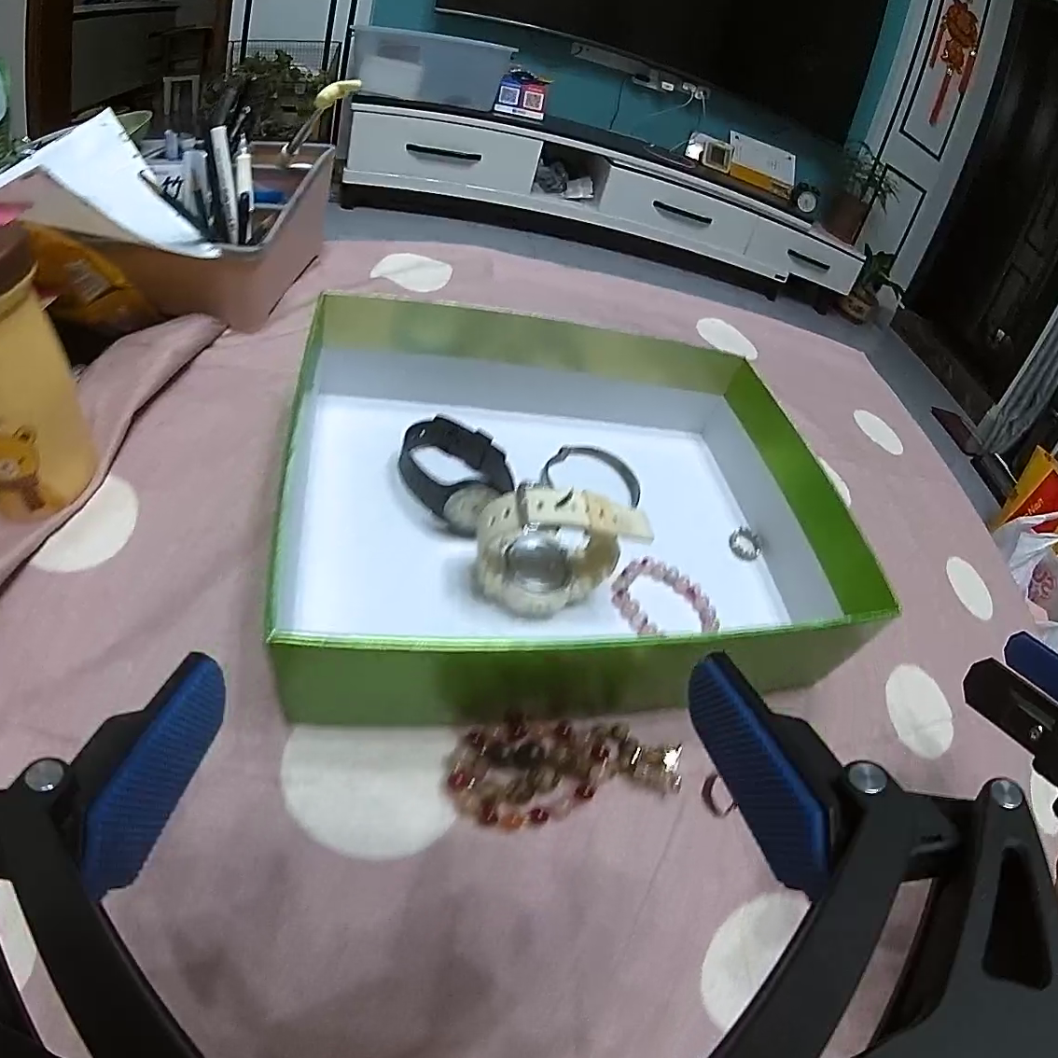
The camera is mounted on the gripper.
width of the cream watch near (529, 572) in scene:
69 mm
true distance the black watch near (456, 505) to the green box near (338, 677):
117 mm
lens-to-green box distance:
174 mm
